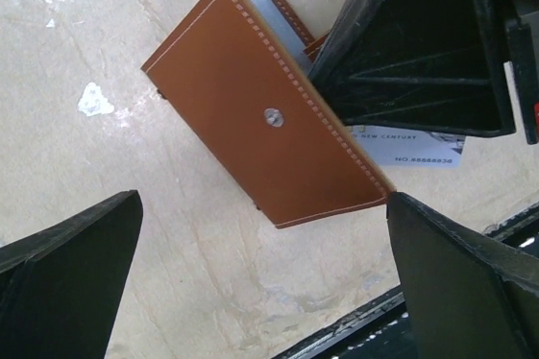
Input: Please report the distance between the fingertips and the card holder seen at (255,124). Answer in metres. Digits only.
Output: 0.038
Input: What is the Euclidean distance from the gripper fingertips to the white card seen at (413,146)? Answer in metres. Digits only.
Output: 0.082
